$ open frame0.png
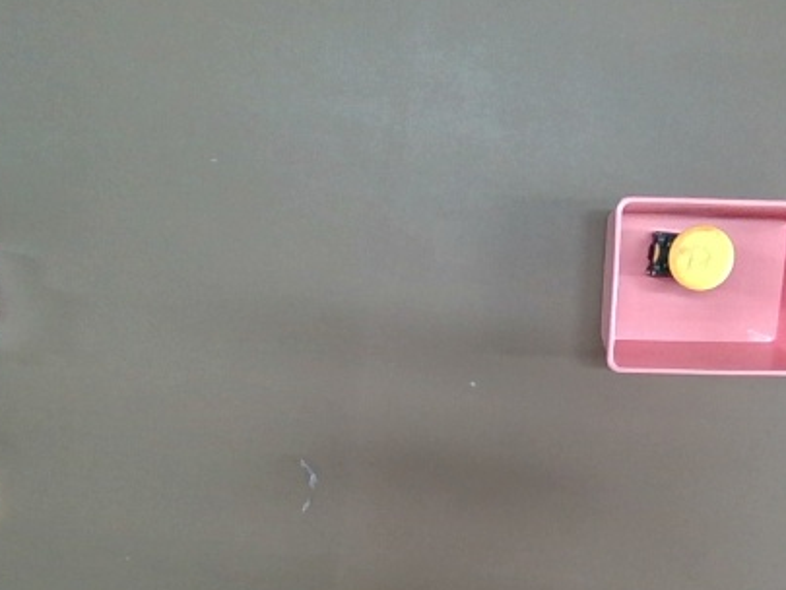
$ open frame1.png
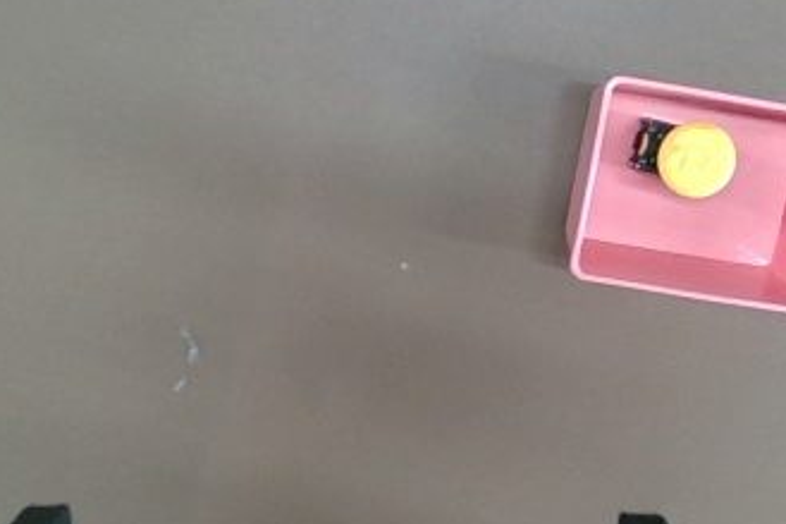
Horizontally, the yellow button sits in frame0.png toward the right.
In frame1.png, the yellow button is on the right.
